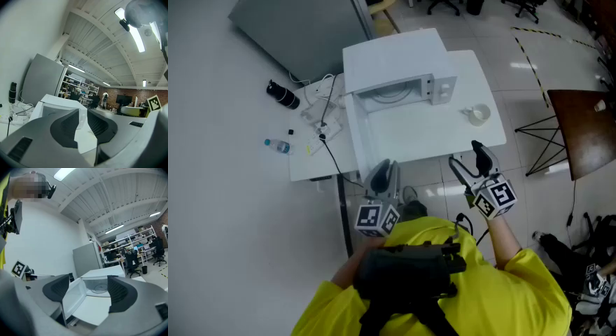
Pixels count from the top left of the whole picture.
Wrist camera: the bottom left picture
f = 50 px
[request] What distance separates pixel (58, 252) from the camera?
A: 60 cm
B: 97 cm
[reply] B
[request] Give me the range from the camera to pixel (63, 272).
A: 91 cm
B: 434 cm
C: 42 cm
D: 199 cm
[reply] A
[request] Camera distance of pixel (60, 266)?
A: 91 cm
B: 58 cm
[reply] A
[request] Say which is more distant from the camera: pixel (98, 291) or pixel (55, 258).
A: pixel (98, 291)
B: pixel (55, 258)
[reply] B
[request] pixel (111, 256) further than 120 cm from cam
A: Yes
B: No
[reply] A
